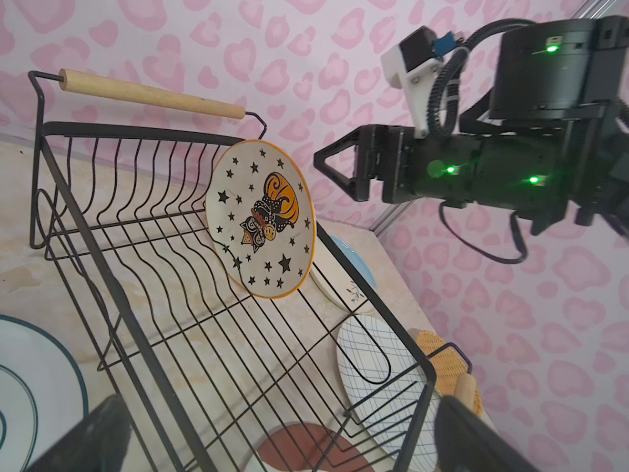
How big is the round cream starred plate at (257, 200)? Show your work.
True span: about 21.8 cm
Edges: (241, 142), (281, 296)
Span in pixels = sqrt((281 - 241)^2 + (296 - 142)^2) = 159 px
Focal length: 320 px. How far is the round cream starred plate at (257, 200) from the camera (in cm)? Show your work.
Depth = focal length * true span / span in pixels = 320 * 21.8 / 159 = 43.9 cm
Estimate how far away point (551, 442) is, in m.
0.661
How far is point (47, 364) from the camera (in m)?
0.313
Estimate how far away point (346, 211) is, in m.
0.928
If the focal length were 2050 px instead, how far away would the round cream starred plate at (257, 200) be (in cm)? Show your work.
Depth = focal length * true span / span in pixels = 2050 * 21.8 / 159 = 281.1 cm
